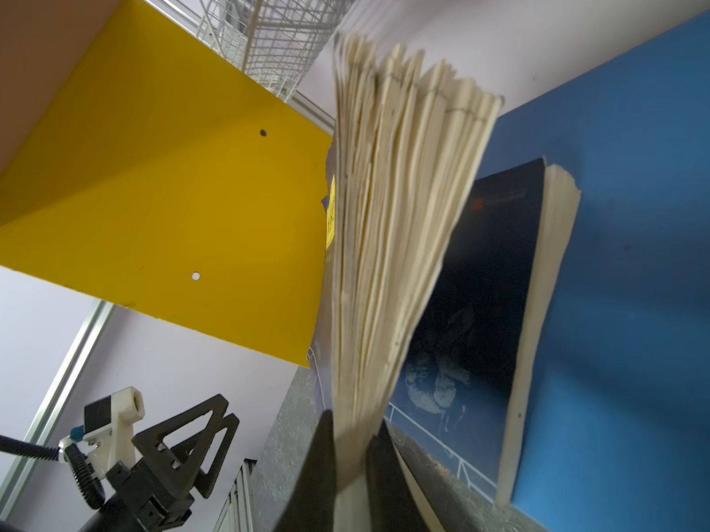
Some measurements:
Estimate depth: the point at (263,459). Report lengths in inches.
24.9 inches from the camera.
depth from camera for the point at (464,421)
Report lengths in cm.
That's 12.9 centimeters.
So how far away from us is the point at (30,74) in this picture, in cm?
Roughly 16.2 centimeters from the viewpoint.
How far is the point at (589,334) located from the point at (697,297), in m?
They're about 0.031 meters apart.
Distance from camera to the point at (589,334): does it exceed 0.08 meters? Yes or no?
Yes.
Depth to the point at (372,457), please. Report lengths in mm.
Somewhere near 73 millimeters.
